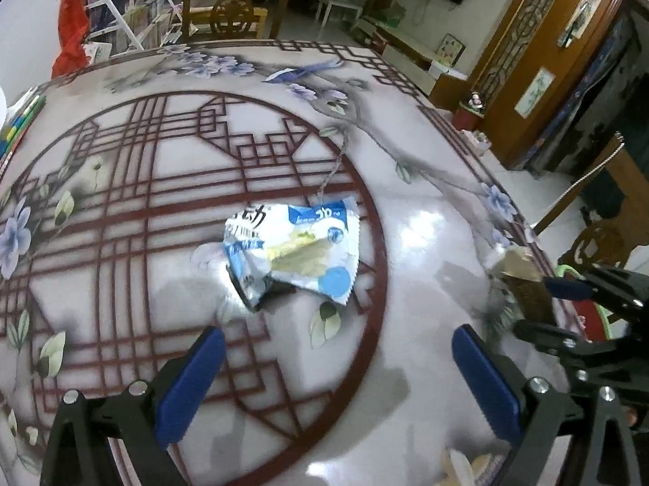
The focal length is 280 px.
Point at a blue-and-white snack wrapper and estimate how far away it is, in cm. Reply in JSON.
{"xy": [304, 247], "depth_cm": 17.2}
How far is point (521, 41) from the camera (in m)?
1.435
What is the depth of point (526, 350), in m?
0.213
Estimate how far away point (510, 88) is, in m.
1.737
